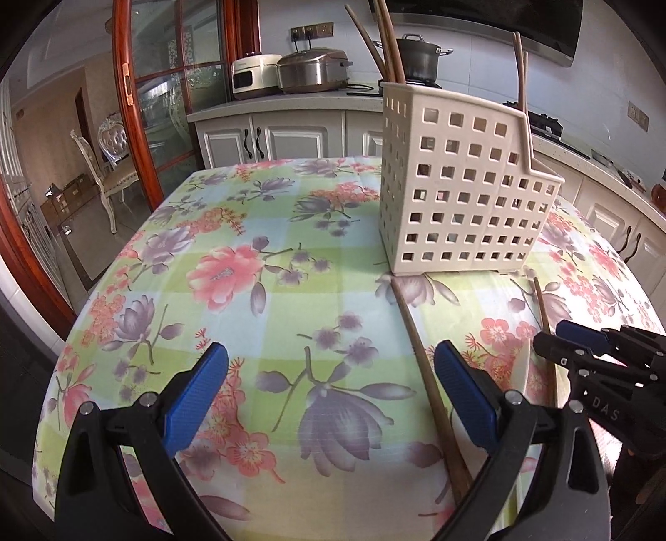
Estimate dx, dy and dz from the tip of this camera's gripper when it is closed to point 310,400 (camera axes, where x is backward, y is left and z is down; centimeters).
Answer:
(-1.1, 1.3, 4.1)

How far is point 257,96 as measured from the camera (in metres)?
0.948

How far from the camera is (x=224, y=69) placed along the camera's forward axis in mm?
1073

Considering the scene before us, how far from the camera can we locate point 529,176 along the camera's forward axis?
13.8 cm

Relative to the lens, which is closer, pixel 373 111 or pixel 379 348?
pixel 379 348

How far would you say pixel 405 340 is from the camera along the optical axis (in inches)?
6.68

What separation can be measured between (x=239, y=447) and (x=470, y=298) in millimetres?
202

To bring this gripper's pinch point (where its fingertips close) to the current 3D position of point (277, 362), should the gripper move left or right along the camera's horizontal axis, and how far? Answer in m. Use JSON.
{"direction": "left", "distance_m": 0.036}

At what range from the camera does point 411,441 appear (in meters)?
0.119

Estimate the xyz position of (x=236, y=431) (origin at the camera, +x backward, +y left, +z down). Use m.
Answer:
(-0.125, 0.057, 0.094)

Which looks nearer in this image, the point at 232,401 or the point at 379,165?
the point at 232,401

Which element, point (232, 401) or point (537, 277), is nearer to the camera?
point (232, 401)

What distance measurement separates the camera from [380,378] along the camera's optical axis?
15.1 cm

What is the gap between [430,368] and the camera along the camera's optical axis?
15.1 cm

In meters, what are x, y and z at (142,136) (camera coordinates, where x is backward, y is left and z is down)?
(-0.809, 0.863, -0.630)

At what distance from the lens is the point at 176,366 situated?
0.155 meters

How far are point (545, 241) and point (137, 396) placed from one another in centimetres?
46.8

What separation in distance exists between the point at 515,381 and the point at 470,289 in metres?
0.097

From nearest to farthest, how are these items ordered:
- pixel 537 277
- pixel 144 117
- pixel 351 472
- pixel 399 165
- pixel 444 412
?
pixel 351 472, pixel 444 412, pixel 399 165, pixel 537 277, pixel 144 117

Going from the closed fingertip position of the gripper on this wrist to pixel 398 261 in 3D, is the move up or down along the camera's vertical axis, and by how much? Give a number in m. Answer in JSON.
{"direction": "up", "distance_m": 0.045}

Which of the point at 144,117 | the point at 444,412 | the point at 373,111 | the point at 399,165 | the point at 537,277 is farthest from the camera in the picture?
the point at 144,117

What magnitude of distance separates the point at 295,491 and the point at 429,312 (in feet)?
0.506

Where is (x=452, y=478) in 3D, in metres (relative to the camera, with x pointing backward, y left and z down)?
(-0.098, -0.067, 0.114)

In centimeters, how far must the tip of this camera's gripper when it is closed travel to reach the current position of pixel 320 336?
4.6

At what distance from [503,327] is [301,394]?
6.32 inches

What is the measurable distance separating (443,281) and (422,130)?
0.130m

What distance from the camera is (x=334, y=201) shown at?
1.025 ft
